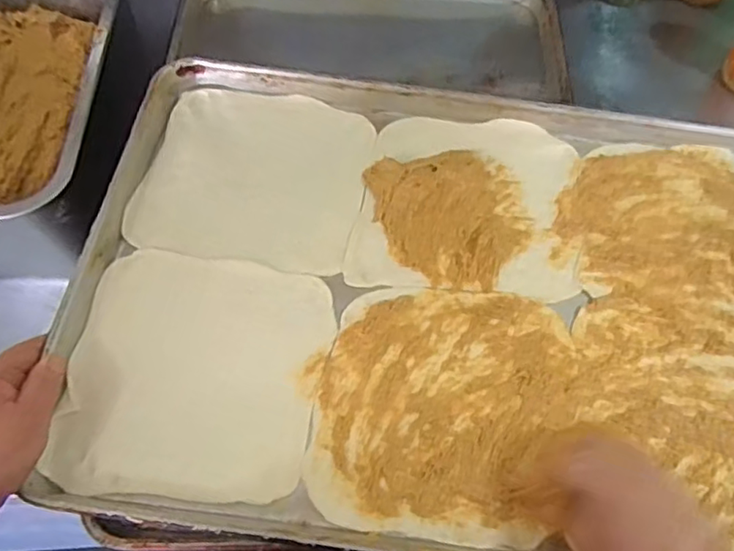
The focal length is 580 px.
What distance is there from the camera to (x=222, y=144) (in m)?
0.563

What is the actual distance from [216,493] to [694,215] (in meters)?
0.466

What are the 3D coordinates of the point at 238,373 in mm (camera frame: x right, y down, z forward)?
(-98, 79, 458)

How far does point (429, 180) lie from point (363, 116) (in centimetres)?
10.6

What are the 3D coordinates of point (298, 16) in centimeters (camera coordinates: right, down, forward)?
(-7.9, -30.6, 73.5)

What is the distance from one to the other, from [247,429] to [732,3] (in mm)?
868

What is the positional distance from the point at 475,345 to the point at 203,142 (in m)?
0.313

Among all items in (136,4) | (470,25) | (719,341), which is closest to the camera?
(719,341)

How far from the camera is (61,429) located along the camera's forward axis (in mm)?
433

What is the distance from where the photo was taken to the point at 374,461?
417mm

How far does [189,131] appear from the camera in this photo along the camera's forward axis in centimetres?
56.9

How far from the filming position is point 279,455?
426 mm

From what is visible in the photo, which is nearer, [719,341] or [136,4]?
[719,341]

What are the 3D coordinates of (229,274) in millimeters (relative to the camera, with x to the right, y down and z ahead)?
(-112, 1, 496)

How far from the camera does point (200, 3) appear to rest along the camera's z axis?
69.8 cm

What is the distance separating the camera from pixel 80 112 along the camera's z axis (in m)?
0.548

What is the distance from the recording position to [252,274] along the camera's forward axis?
1.632 ft

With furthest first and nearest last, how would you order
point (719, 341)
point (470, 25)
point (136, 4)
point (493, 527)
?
point (136, 4)
point (470, 25)
point (719, 341)
point (493, 527)

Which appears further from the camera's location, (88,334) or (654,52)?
(654,52)

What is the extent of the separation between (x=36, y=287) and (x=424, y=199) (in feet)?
1.391

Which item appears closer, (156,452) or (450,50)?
(156,452)

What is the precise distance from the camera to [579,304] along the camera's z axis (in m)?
0.476

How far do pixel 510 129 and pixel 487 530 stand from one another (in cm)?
36.0
